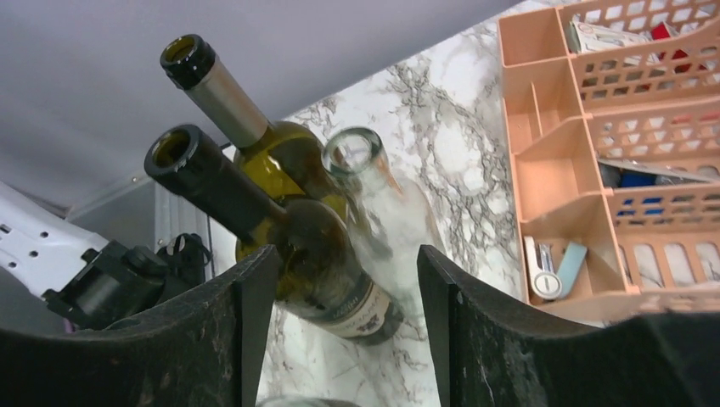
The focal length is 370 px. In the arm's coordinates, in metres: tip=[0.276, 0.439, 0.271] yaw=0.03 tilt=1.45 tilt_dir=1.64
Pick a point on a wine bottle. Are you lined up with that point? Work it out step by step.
Wine bottle: at (278, 146)
Going straight down, the gripper lands at: (430, 360)
Error right in the picture ≈ -0.066 m
Error up in the picture ≈ 0.108 m
Picture right, in the arm's axes = (cos(yaw), sin(yaw)) = (cos(0.03), sin(0.03)) = (1.000, 0.030)
Picture up, in the arm's axes = (-sin(yaw), cos(yaw)) = (-0.030, 1.000)
Move = error right * picture right + error up * picture up = -0.066 * (1.000, 0.030) + 0.108 * (-0.030, 1.000) = (-0.069, 0.106) m
Target = tip + move = (0.276, 0.439) + (-0.069, 0.106) = (0.207, 0.545) m
Distance to move = sqrt((-0.069)^2 + 0.106^2) = 0.126 m
Lined up (within 0.02 m)? 0.126 >= 0.02, so no
